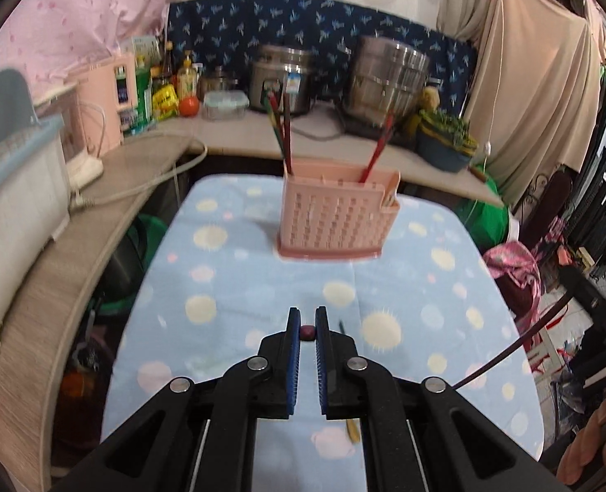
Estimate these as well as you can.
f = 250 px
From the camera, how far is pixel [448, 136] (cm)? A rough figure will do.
65 cm.

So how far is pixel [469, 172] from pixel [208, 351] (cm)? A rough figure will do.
108 cm.

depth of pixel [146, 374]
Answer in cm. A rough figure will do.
24 cm.

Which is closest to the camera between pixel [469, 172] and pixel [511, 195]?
Pixel [469, 172].

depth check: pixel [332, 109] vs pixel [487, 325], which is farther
Pixel [332, 109].

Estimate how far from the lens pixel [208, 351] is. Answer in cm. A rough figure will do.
28 cm.

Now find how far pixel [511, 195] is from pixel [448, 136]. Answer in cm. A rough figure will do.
83 cm.

